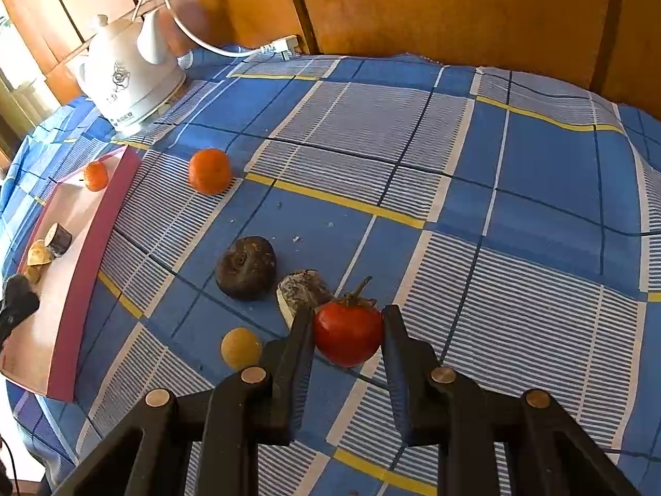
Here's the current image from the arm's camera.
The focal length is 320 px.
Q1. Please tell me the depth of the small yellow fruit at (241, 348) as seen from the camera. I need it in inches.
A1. Approximately 6.7 in.

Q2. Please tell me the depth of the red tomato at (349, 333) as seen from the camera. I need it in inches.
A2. Approximately 4.0 in.

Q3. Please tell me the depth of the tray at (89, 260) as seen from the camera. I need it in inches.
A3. Approximately 9.2 in.

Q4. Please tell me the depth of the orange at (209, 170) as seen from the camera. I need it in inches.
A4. Approximately 9.7 in.

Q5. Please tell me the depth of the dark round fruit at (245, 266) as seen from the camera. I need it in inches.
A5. Approximately 7.7 in.

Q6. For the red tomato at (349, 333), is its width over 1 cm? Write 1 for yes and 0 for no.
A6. 1

